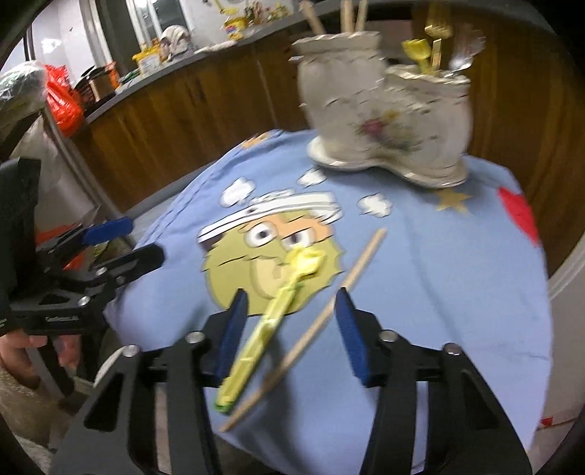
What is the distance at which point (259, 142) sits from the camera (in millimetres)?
323

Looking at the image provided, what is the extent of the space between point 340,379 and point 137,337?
172 mm

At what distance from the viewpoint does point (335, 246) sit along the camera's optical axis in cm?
18.0

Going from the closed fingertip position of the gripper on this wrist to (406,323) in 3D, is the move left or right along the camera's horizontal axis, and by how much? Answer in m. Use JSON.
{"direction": "right", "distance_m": 0.074}

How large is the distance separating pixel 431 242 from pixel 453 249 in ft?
0.067

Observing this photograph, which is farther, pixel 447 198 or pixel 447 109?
pixel 447 198

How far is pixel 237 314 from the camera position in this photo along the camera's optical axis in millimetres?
99

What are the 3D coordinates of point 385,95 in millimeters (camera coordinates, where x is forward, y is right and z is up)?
(149, 81, 123)

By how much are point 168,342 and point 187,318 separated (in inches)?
1.08

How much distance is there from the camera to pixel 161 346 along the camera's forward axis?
147 mm

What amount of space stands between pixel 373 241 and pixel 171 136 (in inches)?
52.18

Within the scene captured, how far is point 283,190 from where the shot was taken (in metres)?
0.242

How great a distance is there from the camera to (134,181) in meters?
1.136

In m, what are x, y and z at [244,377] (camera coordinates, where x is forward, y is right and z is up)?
(0.118, -0.028, -0.085)

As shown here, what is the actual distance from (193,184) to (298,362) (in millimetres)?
271

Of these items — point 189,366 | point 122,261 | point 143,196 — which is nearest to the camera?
point 189,366

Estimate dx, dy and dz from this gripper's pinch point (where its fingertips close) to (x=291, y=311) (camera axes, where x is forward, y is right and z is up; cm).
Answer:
(2.1, 0.0, -1.3)

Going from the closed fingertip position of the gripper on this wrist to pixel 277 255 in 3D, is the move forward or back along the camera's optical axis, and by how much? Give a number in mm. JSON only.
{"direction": "forward", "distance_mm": 57}

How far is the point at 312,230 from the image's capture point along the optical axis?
0.646ft

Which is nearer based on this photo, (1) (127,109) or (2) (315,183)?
(2) (315,183)

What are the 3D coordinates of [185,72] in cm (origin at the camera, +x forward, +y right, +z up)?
(86.8, -56.3, 90.6)

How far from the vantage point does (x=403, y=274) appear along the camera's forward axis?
14.8 centimetres

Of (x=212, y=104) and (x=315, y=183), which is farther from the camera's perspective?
(x=212, y=104)

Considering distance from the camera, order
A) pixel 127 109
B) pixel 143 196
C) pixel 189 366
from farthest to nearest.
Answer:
pixel 143 196, pixel 127 109, pixel 189 366

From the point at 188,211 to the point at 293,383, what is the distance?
22.3 centimetres

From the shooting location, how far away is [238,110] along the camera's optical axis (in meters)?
1.157

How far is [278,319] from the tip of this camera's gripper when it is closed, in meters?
0.022
